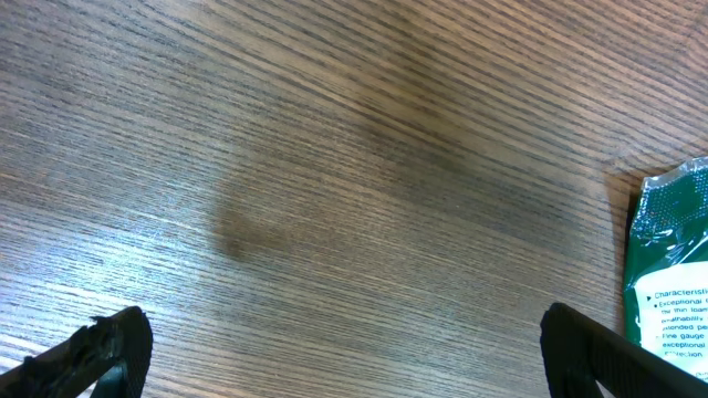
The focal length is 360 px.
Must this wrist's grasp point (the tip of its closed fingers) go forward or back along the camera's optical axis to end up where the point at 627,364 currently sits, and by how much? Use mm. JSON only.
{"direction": "back", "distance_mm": 29}

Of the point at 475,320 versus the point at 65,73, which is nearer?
the point at 65,73

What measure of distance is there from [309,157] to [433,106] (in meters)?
0.043

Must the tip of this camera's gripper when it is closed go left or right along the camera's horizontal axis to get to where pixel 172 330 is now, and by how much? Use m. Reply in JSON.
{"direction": "left", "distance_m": 0.046}

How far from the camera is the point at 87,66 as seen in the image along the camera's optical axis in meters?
0.104

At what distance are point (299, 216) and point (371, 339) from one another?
0.059 metres

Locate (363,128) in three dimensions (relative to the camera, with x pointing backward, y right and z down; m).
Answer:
(-0.115, 0.003, -0.023)

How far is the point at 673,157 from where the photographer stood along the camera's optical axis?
0.409 feet

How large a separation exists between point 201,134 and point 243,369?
0.094 metres

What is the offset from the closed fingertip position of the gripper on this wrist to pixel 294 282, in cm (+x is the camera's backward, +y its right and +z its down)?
(-3.6, -2.1, -0.3)

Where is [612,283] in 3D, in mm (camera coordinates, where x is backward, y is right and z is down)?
(-140, 101, 33)

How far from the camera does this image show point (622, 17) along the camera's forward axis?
0.357 feet

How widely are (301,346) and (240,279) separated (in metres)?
0.037

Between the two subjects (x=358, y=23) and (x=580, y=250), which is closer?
(x=358, y=23)

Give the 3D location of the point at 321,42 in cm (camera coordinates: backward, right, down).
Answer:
(-10.6, -1.0, -4.6)

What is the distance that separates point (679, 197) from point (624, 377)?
0.321ft

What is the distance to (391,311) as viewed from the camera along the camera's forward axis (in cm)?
13.8

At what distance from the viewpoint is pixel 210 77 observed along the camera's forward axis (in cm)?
10.7

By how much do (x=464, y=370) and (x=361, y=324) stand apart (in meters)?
0.051

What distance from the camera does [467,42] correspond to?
108mm

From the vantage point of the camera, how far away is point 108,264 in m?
0.125

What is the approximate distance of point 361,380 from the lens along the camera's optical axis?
148 millimetres

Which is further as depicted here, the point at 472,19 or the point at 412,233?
the point at 412,233

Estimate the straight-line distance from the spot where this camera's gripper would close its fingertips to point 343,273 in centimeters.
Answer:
3.7

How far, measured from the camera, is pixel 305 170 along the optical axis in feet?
0.387
